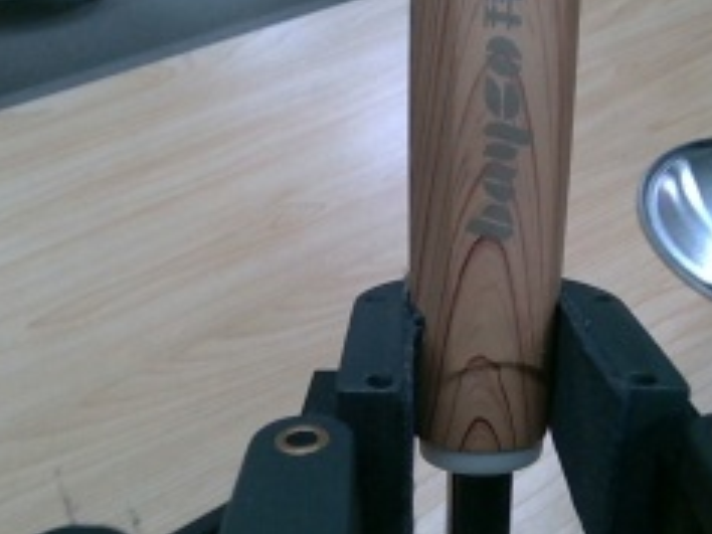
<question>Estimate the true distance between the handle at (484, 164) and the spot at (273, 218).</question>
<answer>11.0 inches</answer>
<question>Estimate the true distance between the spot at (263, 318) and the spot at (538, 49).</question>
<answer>9.7 inches</answer>
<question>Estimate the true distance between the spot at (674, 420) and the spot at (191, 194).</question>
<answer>13.3 inches</answer>
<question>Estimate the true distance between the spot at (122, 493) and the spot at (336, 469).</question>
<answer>9.1 inches</answer>
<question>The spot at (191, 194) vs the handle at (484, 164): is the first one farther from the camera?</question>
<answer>Yes</answer>
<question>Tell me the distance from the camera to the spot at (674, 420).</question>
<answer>2.8 inches</answer>
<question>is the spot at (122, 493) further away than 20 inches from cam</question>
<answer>No</answer>
